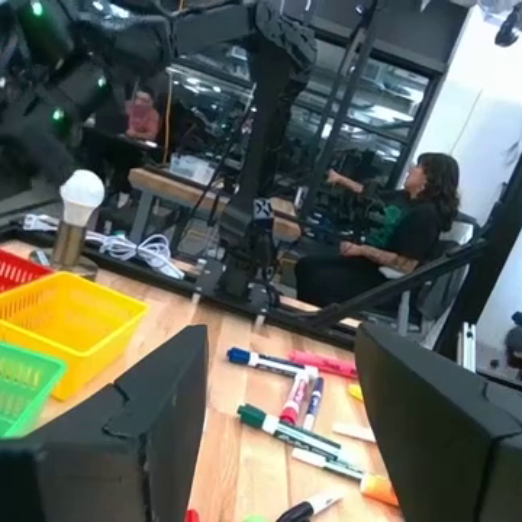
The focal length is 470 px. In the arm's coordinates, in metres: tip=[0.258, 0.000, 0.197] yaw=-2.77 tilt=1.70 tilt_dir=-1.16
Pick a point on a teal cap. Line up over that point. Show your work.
Teal cap: pixel (251, 413)
Spot straight below the gripper: below the image
Gap right in the image ≈ 0.052 m
Gap up in the image ≈ 0.322 m
Image right, in the arm's axes = (cos(yaw), sin(yaw)) = (cos(-2.77), sin(-2.77)) = (-0.932, -0.363)
Image up, in the arm's axes = (-sin(yaw), cos(yaw)) = (0.363, -0.932)
Move = gap right · image right + gap up · image up = 0.052 · (-0.932, -0.363) + 0.322 · (0.363, -0.932) = (0.068, -0.319) m
Target = tip + move = (0.258, 0.000) + (0.068, -0.319) = (0.326, -0.319) m
Length of the move = √(0.068² + (-0.319)²) = 0.326 m
Already lined up (within 0.02 m)? 0.326 ≥ 0.02, so no
